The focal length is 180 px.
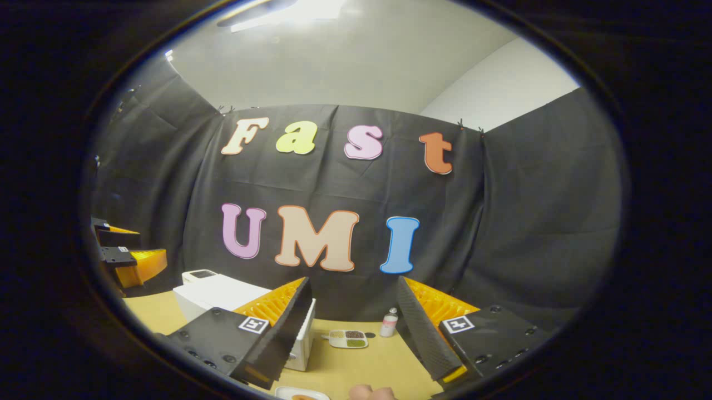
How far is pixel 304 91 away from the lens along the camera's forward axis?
5.379 ft

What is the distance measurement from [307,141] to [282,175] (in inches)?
8.83

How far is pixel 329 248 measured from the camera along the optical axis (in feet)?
2.445

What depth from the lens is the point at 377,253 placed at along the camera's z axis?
0.752 m

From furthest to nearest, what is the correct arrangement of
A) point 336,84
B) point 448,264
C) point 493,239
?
point 336,84, point 448,264, point 493,239

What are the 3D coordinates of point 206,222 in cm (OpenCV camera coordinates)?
(-80.2, 11.3, 69.5)

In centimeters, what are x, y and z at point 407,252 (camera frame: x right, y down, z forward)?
(22.7, 24.8, 75.1)

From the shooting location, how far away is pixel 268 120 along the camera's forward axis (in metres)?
0.813

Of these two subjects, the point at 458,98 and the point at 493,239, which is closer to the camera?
the point at 493,239

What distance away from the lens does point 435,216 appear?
0.779 meters

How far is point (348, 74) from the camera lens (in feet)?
4.602

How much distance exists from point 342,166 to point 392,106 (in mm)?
1741

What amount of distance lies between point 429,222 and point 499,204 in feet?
1.198

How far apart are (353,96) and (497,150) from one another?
1759 mm

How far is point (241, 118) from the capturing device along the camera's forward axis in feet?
2.654

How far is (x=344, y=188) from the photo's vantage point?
2.577 feet

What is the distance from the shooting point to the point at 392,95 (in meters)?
1.720

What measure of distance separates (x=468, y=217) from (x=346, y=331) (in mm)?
836

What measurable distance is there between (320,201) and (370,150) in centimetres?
36.1

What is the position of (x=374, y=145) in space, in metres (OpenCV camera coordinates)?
(0.086, -0.324, 0.822)

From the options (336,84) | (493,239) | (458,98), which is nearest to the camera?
(493,239)
